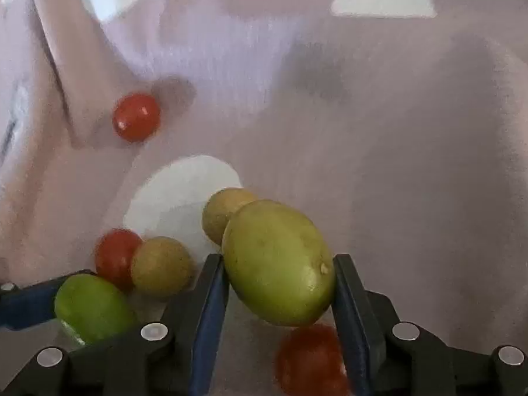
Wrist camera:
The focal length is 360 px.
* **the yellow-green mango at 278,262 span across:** 3.2 centimeters.
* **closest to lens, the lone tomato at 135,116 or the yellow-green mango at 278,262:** The yellow-green mango.
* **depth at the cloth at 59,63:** 21.5 centimeters.
